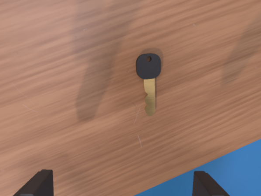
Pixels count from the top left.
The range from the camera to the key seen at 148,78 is 13 cm.
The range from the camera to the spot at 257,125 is 17 cm.
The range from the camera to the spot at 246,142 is 17 cm.
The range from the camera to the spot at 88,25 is 11 cm.
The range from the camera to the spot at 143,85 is 13 cm.
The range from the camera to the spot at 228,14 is 13 cm.
